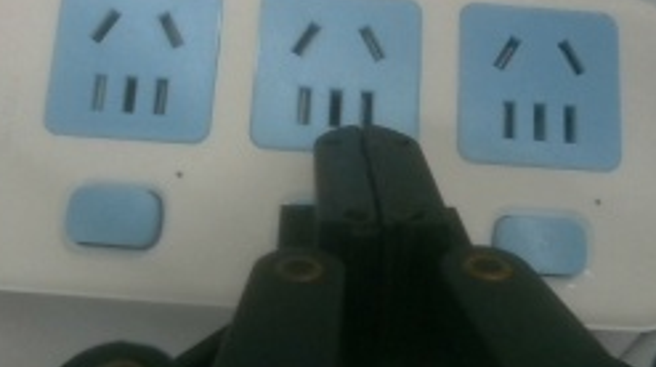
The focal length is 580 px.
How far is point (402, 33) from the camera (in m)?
0.121
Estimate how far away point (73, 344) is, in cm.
14.0
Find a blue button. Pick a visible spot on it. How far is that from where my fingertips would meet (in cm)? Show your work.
Where the fingertips would meet: at (355, 169), depth ~ 11.2 cm
Blue button: at (112, 219), depth ~ 10.8 cm
Forward = object depth - fingertip depth = 10.8 - 11.2 = -0.4 cm
Right of the fingertips ~ -4.6 cm
Down from the fingertips ~ 0.9 cm
Straight-line distance = sqrt(forward**2 + right**2 + down**2) = sqrt((-0.4)**2 + (-4.6)**2 + 0.9**2) = 4.7 cm
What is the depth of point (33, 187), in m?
0.110
